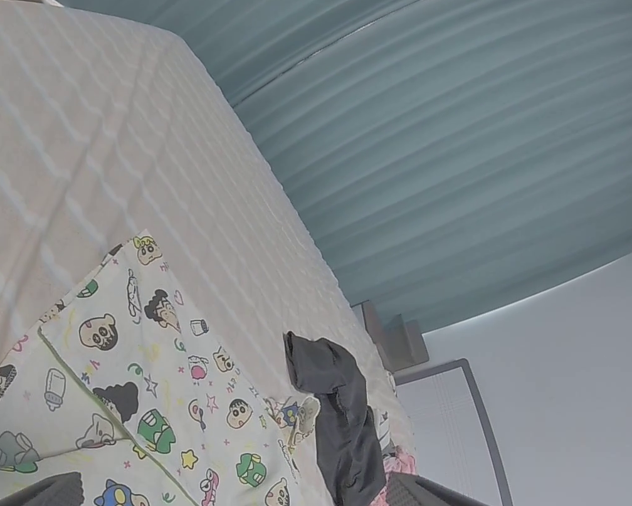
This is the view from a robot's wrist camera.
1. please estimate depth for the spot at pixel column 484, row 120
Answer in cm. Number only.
143.5
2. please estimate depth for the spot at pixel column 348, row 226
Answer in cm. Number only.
170.1
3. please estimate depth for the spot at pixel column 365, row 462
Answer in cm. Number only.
64.6
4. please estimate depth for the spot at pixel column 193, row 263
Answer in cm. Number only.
50.4
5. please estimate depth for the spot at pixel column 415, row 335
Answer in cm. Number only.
202.3
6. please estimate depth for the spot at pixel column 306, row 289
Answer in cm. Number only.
102.2
